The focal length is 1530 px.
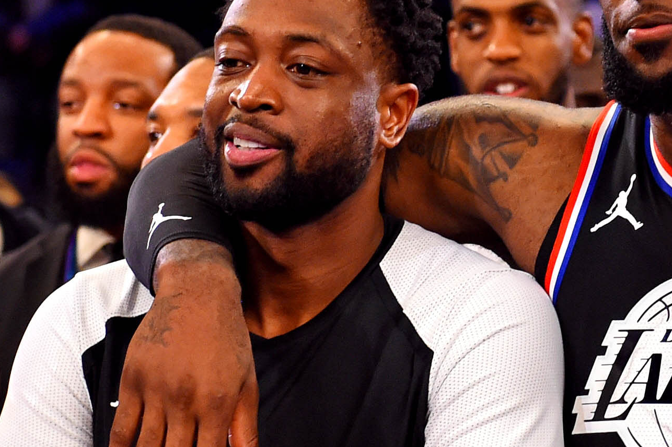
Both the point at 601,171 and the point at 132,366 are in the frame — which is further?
the point at 601,171

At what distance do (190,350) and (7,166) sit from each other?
6.48m

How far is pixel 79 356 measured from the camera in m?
2.52

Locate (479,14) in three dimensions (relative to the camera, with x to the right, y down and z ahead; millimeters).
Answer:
(456, -663, 4830)

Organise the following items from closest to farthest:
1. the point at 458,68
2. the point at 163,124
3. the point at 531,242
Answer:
the point at 531,242 → the point at 163,124 → the point at 458,68

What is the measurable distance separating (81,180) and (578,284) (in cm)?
247

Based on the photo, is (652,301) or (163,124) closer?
(652,301)

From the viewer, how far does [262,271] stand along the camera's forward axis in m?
2.63

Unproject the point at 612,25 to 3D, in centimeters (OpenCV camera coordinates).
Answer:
(48, -34, 262)

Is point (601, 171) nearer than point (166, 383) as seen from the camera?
No

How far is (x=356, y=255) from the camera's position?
2.62 m

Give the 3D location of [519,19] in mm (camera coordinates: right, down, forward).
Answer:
(578, -646, 4805)

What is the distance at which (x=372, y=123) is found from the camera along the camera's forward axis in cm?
265

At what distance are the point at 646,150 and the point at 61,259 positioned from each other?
264cm

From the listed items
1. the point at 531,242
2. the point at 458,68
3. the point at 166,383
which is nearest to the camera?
the point at 166,383

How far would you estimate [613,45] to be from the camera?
8.58ft

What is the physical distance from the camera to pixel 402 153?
2838 mm

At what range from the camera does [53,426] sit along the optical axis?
2472 millimetres

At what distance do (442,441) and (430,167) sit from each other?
0.64m

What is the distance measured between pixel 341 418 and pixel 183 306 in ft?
1.01

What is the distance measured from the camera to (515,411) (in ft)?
7.73

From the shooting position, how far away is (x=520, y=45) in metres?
4.73

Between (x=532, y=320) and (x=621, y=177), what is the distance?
385 millimetres
